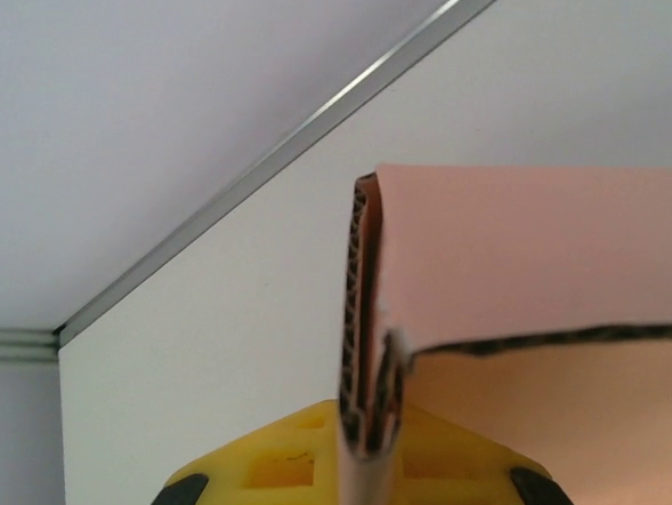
Operator: depth from camera for the point at column 615, row 54
A: 10.6 inches
B: 19.7 inches
C: 36.3 inches
D: 67.0 inches
Robot: A
Operator: Which is more close to camera, the point at column 16, row 15 or the point at column 9, row 363?
A: the point at column 16, row 15
B: the point at column 9, row 363
Robot: A
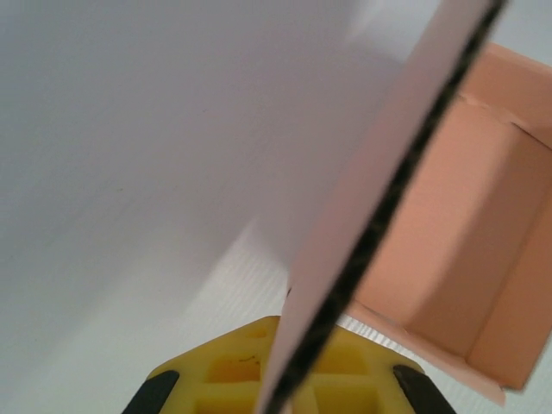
Operator: depth from camera for the point at column 318, row 100
A: 7.8 inches
B: 14.9 inches
Robot: A
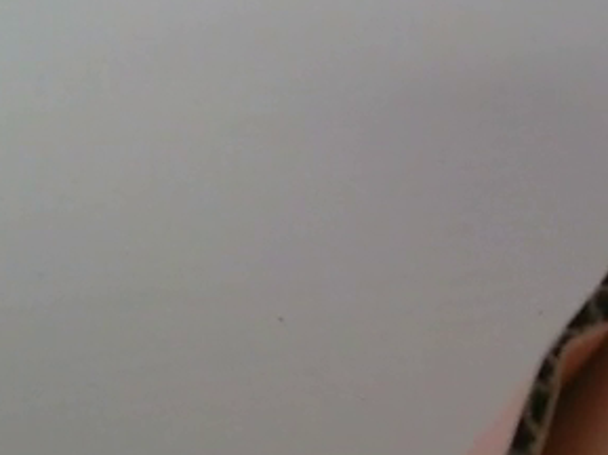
Operator: depth from camera for the point at column 3, row 327
A: 8.3 inches
B: 4.4 inches
Robot: A
